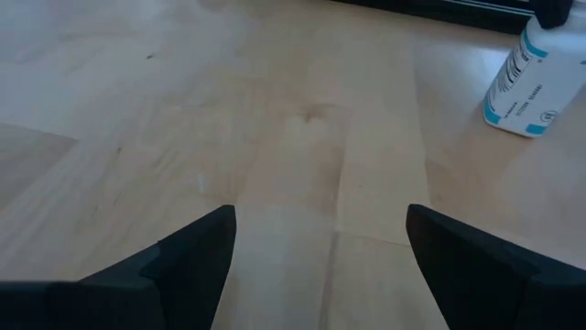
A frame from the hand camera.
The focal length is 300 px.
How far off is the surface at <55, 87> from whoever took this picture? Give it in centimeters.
18.7 cm.
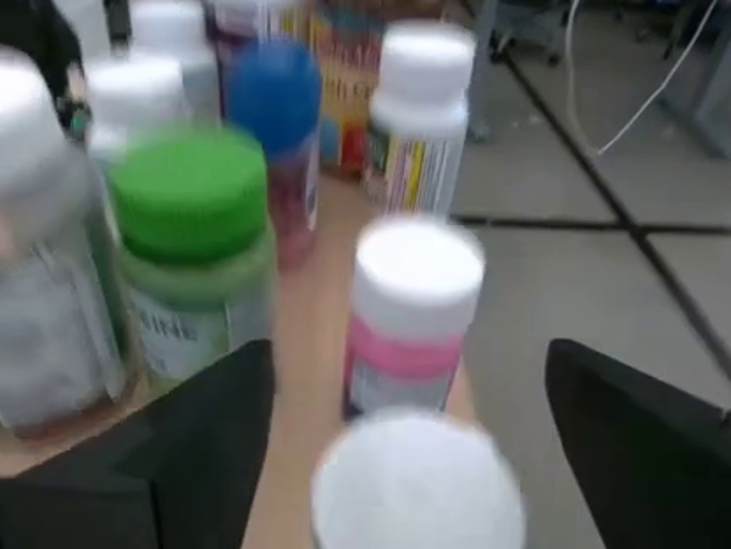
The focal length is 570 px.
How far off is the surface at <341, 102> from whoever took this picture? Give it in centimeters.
30.5 cm.
